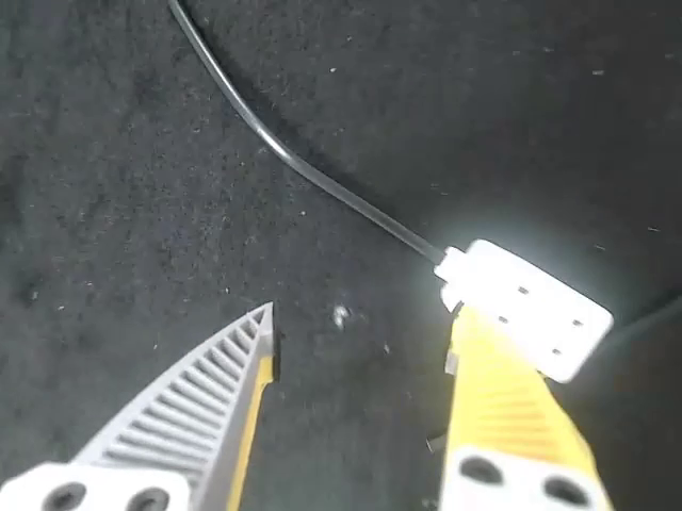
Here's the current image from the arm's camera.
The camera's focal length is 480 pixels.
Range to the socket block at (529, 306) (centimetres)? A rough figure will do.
16cm
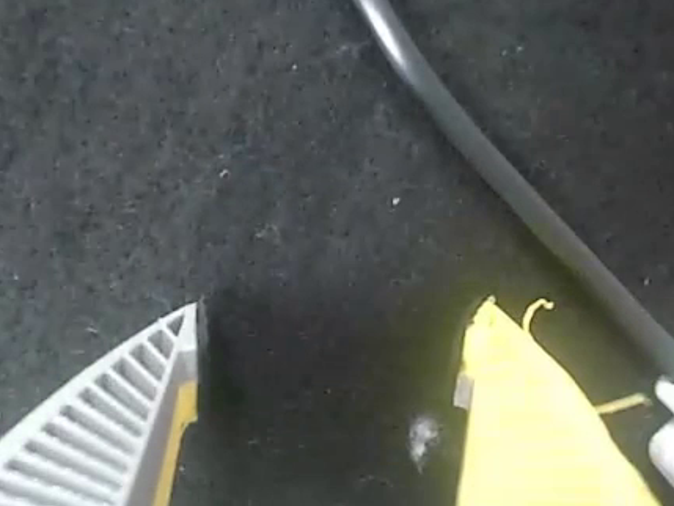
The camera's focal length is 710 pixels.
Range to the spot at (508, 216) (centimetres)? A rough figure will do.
12cm
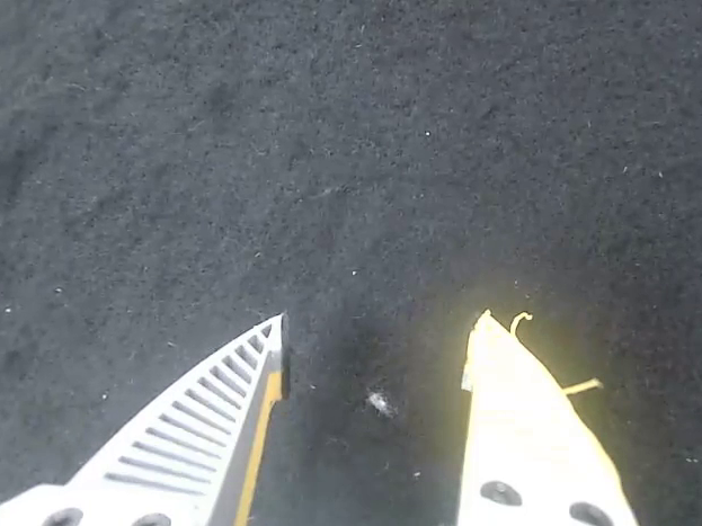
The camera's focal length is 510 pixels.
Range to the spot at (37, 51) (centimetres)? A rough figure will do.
17cm
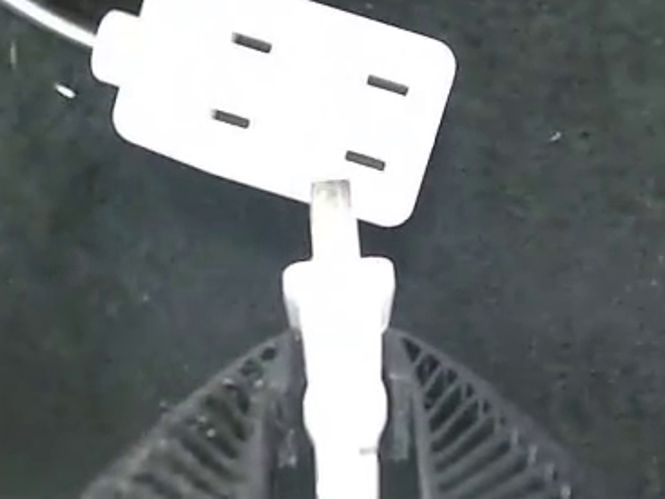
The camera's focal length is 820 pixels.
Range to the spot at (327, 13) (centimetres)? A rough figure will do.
13cm
